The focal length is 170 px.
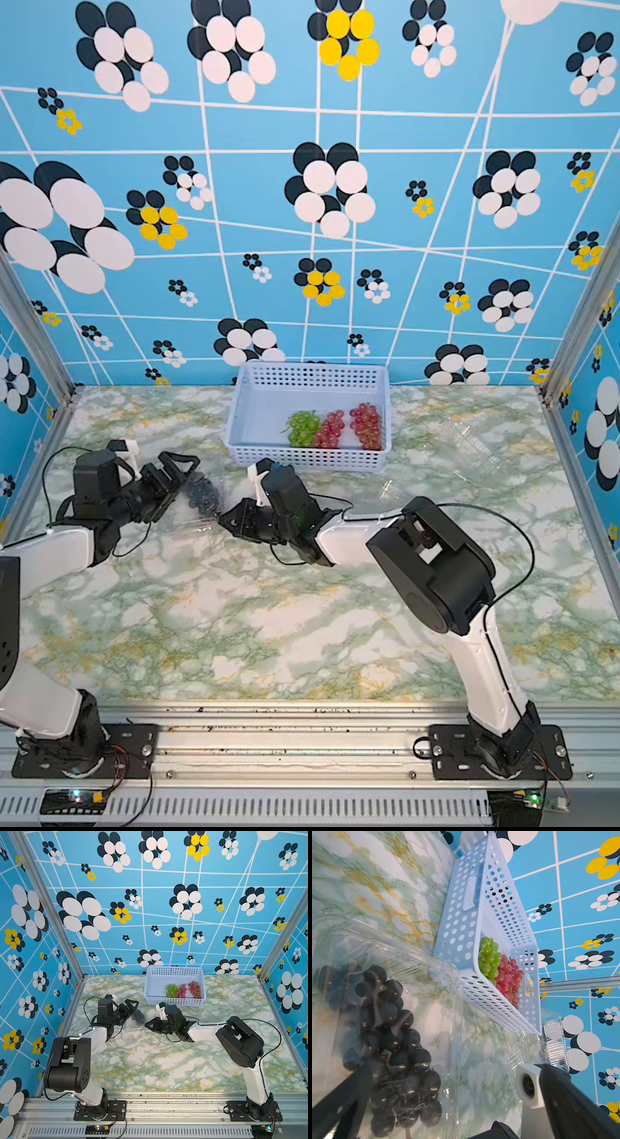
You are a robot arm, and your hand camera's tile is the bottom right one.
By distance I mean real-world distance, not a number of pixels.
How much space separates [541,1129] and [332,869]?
0.30 meters

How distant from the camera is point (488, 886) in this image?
0.38 metres

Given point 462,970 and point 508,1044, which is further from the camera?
point 508,1044

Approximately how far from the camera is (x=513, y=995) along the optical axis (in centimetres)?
46.7

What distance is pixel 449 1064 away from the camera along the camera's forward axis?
0.27 m

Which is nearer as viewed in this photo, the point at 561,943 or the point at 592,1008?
the point at 561,943

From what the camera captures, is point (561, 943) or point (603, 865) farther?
point (561, 943)

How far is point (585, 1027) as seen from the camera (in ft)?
2.59

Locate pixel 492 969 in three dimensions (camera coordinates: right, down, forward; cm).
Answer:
(5.2, -3.0, 35.0)

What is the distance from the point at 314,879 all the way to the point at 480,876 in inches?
7.55

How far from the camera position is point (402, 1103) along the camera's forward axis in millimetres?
138

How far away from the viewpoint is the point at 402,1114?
0.14 metres

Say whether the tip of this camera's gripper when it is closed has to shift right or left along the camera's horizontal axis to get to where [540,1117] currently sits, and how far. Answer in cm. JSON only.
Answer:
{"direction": "right", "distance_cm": 8.0}

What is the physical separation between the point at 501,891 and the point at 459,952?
25.3 centimetres

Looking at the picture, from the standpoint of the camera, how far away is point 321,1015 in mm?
131

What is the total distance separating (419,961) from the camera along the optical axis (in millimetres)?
227

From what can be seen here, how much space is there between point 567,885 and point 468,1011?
1.197 feet

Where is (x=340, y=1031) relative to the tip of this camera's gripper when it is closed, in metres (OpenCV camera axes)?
(-0.100, -0.008, 0.044)

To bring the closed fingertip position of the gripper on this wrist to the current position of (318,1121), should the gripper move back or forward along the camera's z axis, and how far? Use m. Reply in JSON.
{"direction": "back", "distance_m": 0.035}

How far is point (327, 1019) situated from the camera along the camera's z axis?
13.4 cm

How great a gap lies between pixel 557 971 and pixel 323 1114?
865 mm

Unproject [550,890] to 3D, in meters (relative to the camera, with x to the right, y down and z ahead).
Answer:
(0.205, -0.218, 0.435)

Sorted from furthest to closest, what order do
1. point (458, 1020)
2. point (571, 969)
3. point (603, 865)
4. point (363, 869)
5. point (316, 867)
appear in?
1. point (571, 969)
2. point (603, 865)
3. point (458, 1020)
4. point (363, 869)
5. point (316, 867)

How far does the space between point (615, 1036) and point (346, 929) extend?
93.2cm

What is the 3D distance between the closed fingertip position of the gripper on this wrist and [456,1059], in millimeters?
194

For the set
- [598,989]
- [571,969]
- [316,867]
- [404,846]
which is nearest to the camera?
[316,867]

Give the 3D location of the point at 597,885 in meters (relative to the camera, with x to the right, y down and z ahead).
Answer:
(0.301, -0.215, 0.414)
